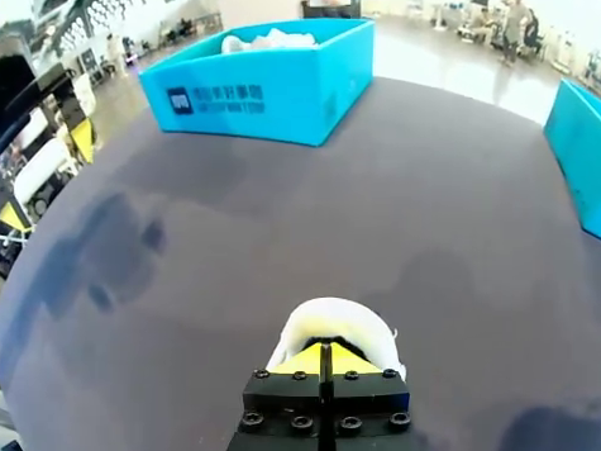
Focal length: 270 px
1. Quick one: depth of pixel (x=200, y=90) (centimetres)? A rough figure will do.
36 cm or so.
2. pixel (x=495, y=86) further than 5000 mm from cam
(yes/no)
No
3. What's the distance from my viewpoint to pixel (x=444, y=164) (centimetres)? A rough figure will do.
It's about 32 cm away.
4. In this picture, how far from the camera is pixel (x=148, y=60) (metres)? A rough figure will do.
Estimated at 4.23 m.
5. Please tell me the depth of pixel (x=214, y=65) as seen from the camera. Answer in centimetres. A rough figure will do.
Approximately 31 cm.
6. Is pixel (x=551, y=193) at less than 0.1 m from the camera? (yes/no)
No
